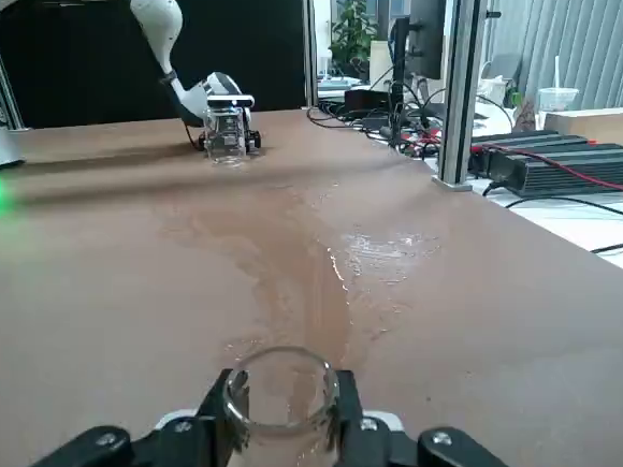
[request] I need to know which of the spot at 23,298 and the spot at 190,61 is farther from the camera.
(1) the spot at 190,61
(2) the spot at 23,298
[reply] 1
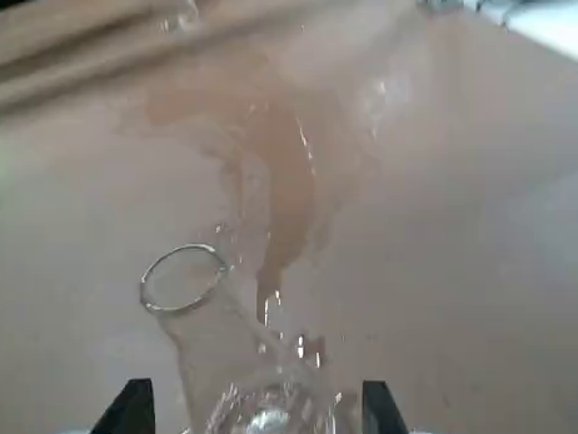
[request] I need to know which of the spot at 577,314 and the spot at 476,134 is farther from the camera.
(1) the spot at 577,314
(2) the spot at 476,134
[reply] 2
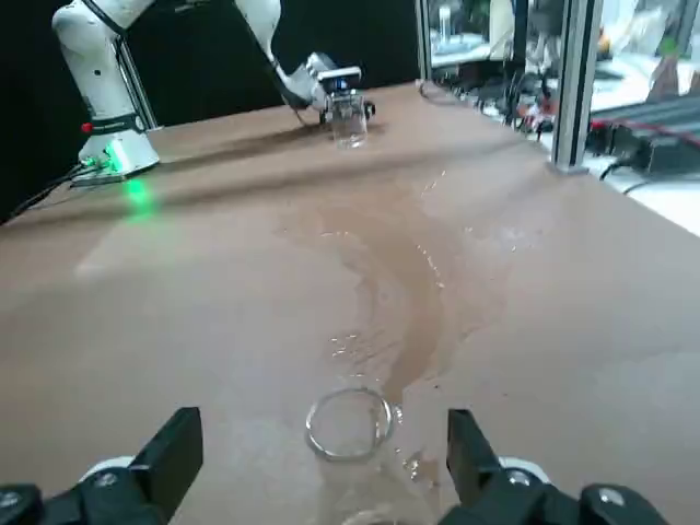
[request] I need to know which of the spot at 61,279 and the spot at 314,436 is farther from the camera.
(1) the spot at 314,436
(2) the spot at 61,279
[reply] 2
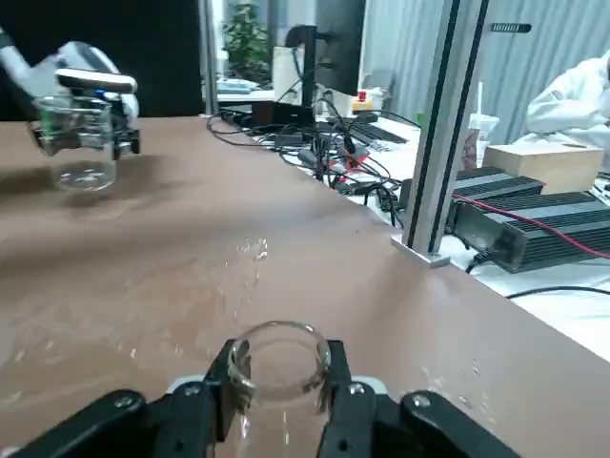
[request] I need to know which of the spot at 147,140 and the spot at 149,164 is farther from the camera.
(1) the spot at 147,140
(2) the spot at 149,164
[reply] 1
